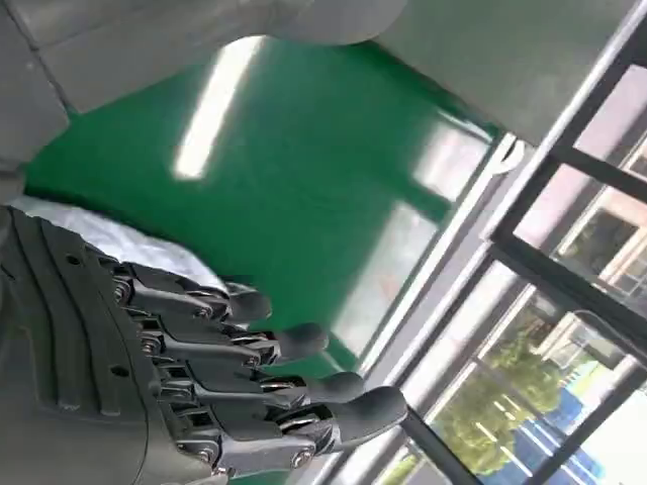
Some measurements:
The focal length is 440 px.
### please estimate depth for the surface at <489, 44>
around 44.3cm

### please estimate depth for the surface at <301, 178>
around 48.1cm

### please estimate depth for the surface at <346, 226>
around 57.0cm

